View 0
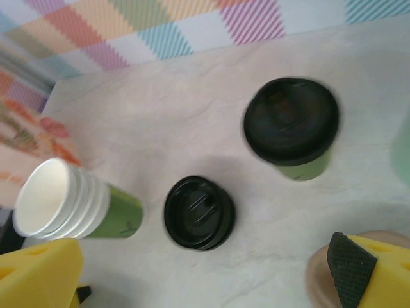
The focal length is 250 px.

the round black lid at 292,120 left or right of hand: right
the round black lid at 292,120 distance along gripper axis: 14 cm
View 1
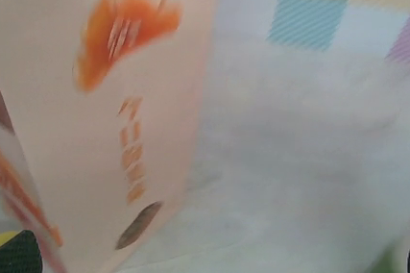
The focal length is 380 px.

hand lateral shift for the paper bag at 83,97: left by 6 cm
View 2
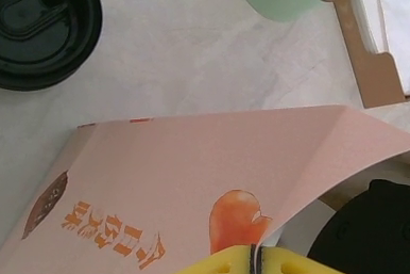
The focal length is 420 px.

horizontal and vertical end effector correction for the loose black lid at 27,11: left by 14 cm, up by 1 cm
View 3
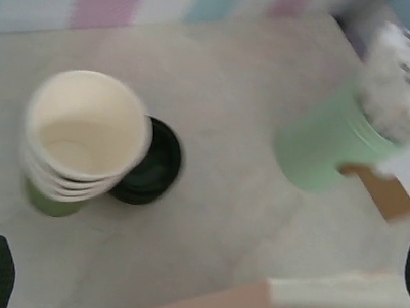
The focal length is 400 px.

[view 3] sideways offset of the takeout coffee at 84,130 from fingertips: left by 11 cm
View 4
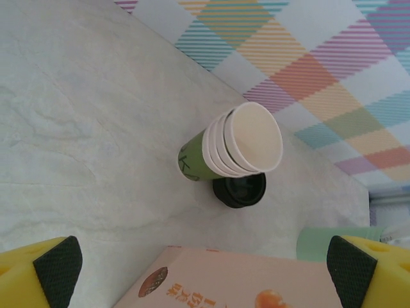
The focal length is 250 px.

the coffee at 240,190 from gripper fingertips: 35 cm
